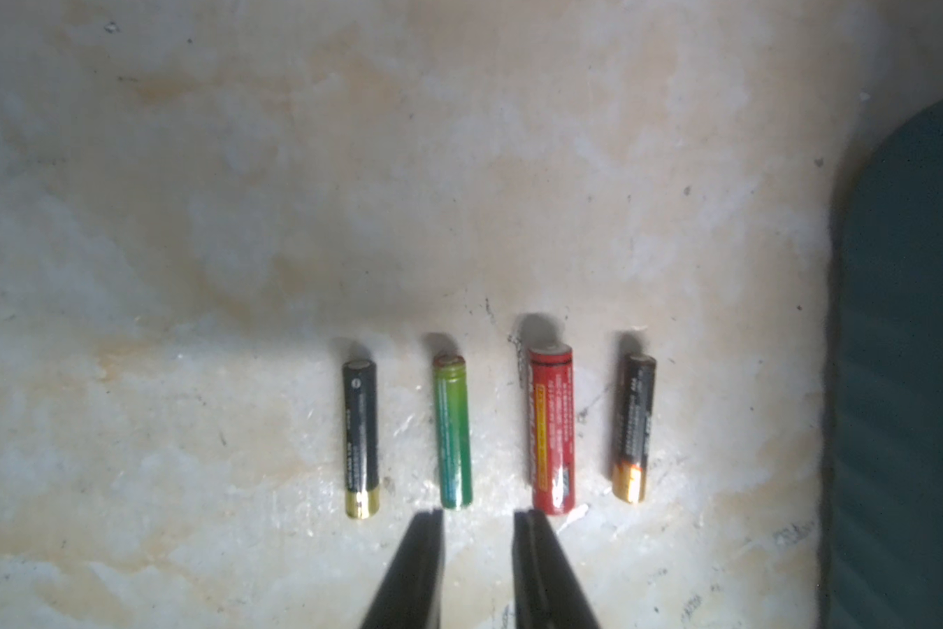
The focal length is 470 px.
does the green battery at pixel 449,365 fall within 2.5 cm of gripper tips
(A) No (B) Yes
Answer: (A)
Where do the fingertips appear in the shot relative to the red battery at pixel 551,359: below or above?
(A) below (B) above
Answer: (A)
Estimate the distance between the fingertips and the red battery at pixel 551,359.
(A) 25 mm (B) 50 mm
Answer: (B)
